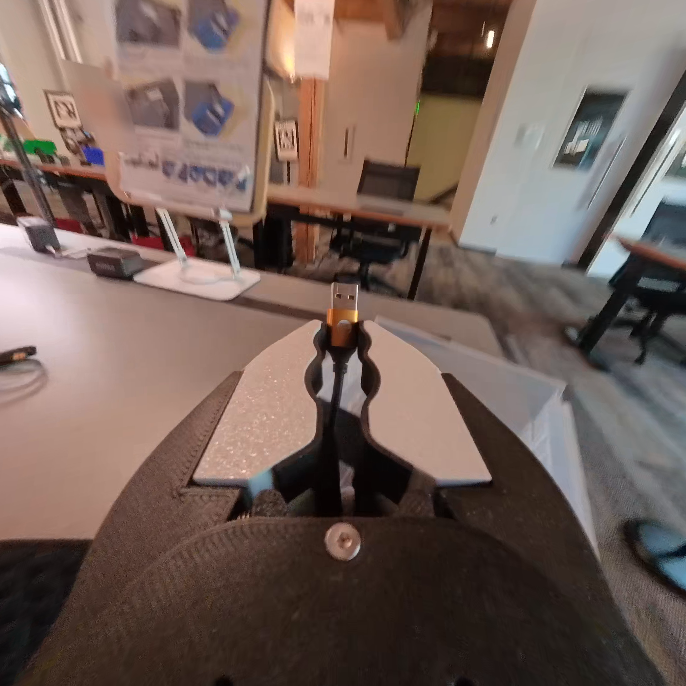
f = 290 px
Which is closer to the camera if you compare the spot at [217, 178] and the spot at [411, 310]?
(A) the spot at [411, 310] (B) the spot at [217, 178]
(B)
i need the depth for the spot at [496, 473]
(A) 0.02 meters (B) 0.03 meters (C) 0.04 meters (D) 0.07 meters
(D)
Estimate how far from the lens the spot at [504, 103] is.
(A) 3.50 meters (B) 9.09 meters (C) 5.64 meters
(A)
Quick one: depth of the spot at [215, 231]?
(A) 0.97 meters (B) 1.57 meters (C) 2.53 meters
(C)
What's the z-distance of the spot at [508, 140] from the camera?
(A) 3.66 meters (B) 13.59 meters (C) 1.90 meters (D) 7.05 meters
(A)
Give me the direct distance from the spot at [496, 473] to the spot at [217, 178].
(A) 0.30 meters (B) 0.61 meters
(B)
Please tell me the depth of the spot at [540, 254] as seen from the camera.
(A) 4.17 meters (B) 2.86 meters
(A)
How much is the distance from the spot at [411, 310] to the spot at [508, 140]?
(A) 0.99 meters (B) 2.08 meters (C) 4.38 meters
(C)
